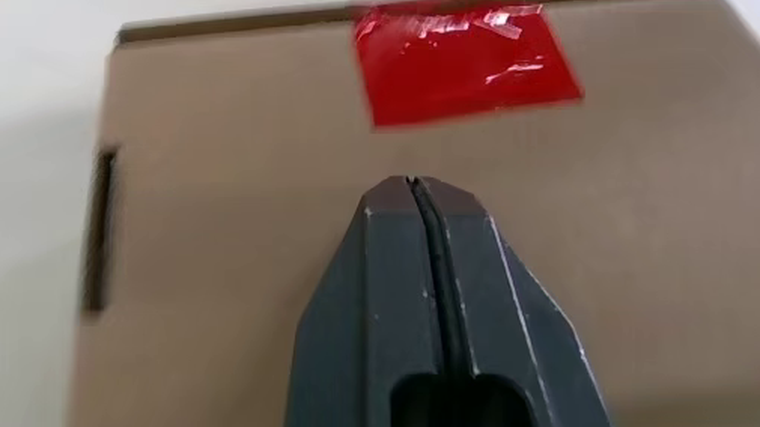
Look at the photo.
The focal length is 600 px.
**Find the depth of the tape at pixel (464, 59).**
About 12.0 centimeters.

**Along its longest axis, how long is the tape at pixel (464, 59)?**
About 4.3 centimeters.

